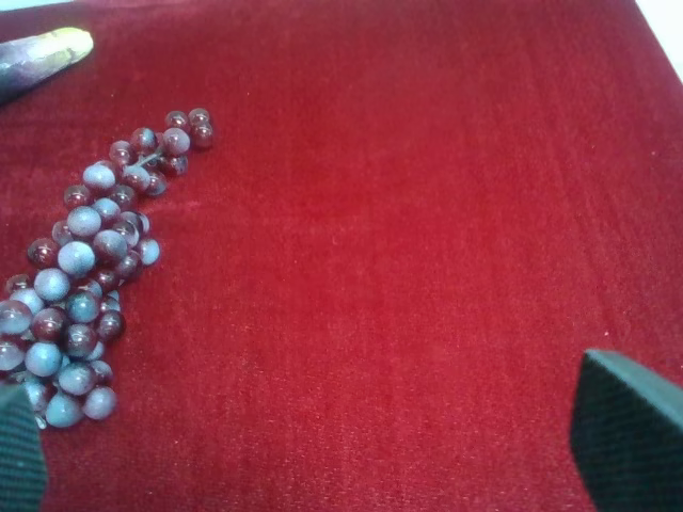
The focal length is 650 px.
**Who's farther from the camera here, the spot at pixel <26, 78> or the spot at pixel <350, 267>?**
The spot at pixel <26, 78>

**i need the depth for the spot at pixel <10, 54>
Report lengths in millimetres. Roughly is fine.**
About 512mm

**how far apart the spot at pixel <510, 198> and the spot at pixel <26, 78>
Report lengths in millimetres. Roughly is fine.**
About 384mm

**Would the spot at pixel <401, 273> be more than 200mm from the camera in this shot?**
Yes

